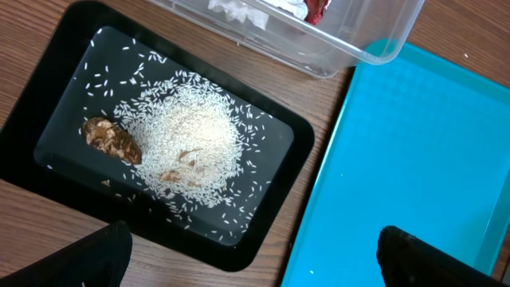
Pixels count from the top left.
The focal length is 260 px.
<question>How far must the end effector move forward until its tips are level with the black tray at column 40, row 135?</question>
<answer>172 millimeters.</answer>
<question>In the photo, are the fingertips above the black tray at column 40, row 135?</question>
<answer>No.</answer>
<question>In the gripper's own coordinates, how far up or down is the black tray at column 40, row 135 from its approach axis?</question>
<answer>Down 36 millimeters.</answer>
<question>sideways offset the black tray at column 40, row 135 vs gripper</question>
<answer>Left 224 millimeters.</answer>
